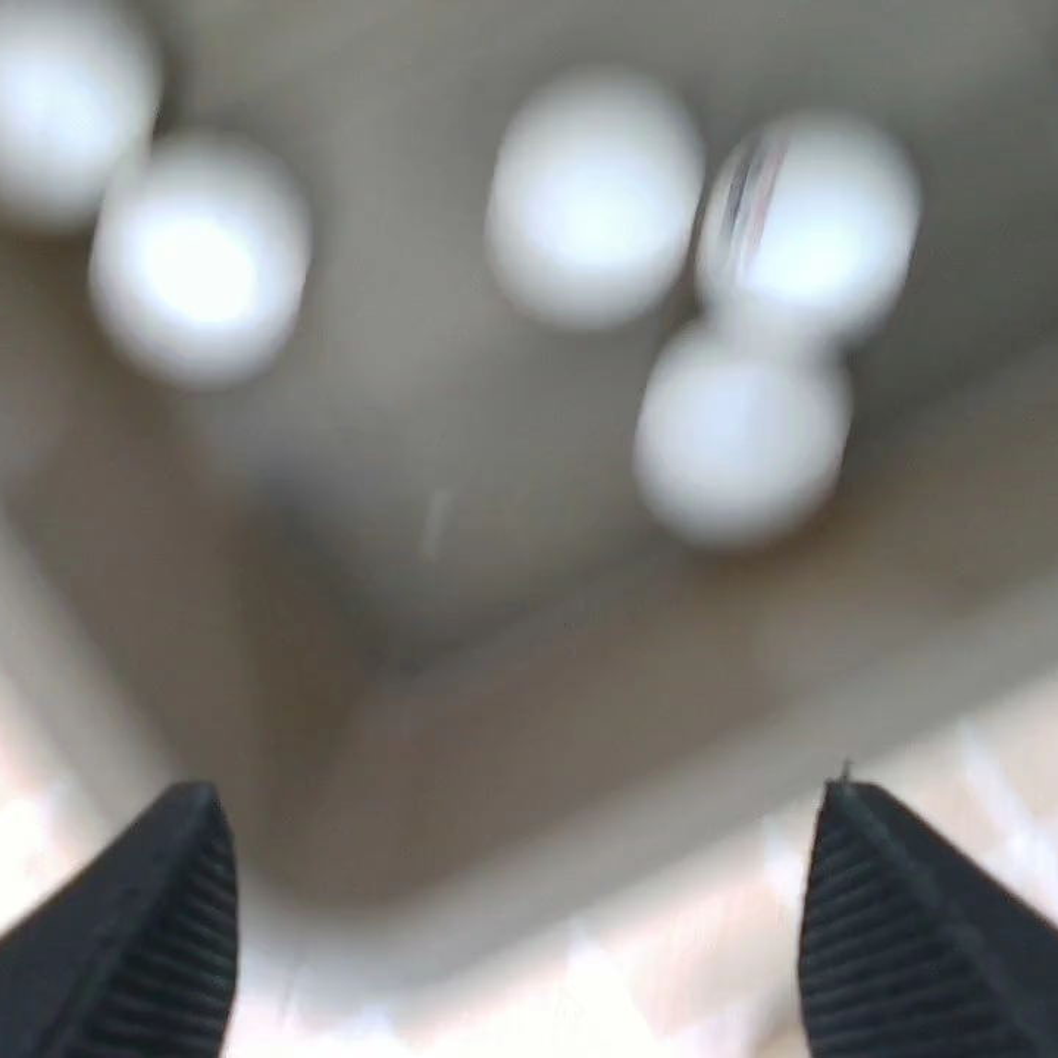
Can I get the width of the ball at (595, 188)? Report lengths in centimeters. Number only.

3.9

